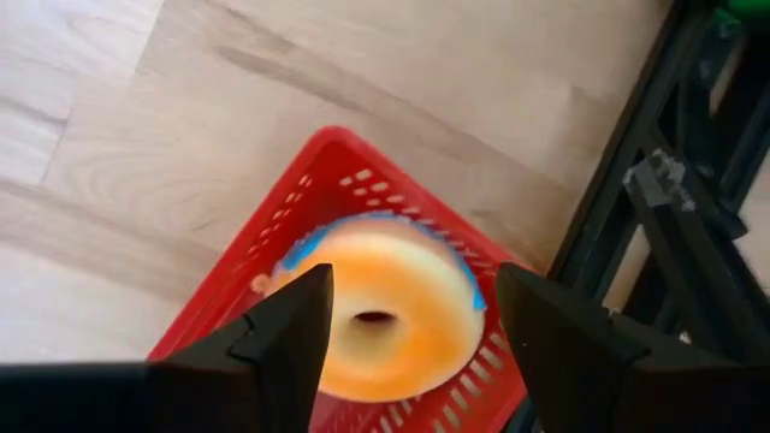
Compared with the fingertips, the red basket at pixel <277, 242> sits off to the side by six centimetres to the left.
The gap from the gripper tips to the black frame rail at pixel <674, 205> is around twelve centimetres.
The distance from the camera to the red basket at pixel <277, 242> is sixteen centimetres.
